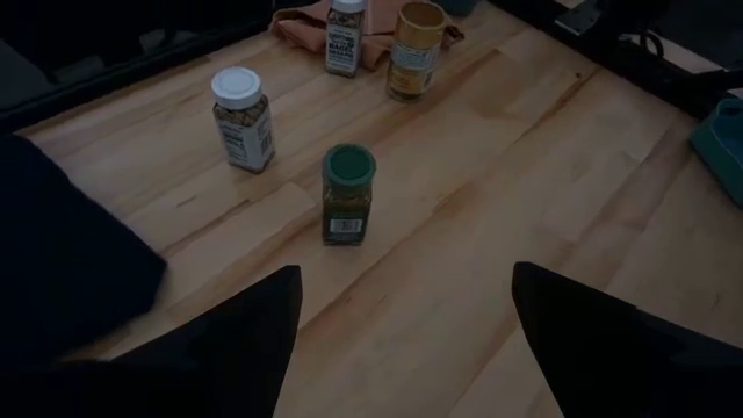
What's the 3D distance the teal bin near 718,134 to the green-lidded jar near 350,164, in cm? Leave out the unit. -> 55.1
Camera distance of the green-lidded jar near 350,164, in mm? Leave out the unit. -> 312
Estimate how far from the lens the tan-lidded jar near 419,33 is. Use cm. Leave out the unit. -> 43.1
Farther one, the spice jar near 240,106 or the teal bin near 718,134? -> teal bin
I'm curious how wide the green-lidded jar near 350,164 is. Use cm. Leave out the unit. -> 4.1
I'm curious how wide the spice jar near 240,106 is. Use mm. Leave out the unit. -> 52
